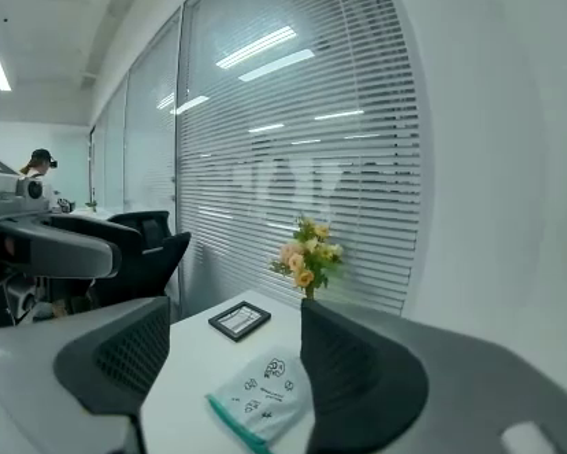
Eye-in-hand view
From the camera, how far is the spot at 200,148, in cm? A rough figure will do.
95 cm from the camera.
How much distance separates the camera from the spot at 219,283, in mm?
Somewhere near 1005 mm.
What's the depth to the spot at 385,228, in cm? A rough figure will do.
57 cm from the camera.
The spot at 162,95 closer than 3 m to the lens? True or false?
True.
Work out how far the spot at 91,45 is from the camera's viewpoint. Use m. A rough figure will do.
1.74 m from the camera.
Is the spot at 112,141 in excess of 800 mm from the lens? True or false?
True.
